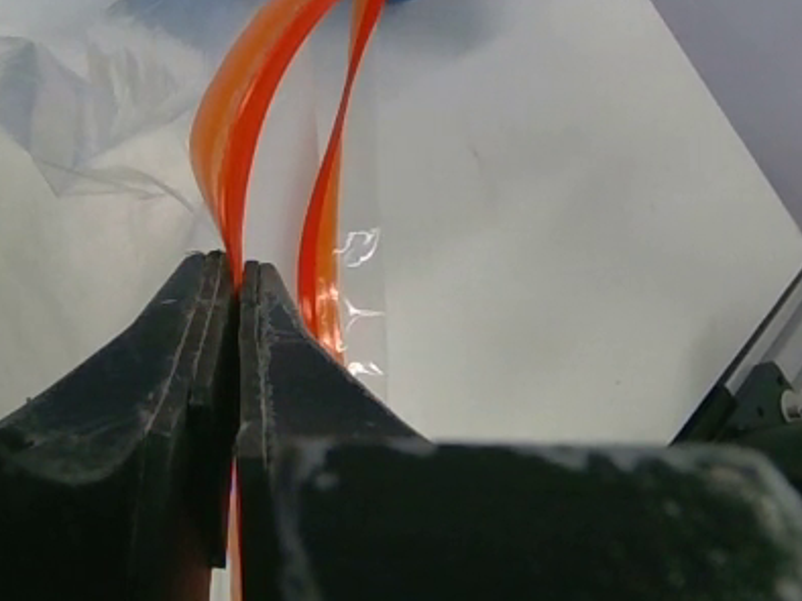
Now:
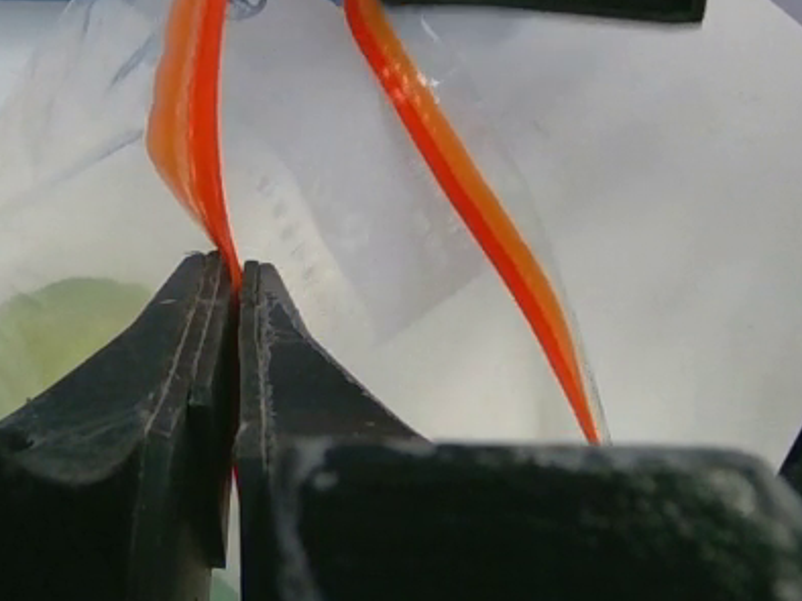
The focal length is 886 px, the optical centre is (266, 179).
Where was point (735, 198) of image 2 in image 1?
[630, 259]
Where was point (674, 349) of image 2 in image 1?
[548, 391]
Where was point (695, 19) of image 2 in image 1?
moved
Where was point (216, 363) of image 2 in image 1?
on the gripper
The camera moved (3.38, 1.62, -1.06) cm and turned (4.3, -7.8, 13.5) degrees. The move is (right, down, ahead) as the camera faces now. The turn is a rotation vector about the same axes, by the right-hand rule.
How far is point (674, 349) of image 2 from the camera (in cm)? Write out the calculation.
Match in image 1: (548, 391)
Lens distortion: small
Corrected for the turn = (548, 391) rotated by (-4.3, 7.8, -13.5) degrees = (748, 384)
Shift in x = 748 - 674 = 74 px
Pixels from centre = 748 - 266 = 482 px
Depth = (focal length × move right - pixels from centre × move ahead) / shift = (886 × 3.38 - 482 × (-1.06)) / 74 = (2994.68 - (-510.92)) / 74 = 3505.6 / 74 = 47.4 cm
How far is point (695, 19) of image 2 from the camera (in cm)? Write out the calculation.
Match in image 1: it moved, so can't triangulate
Estimated depth ≈ 21.5 cm
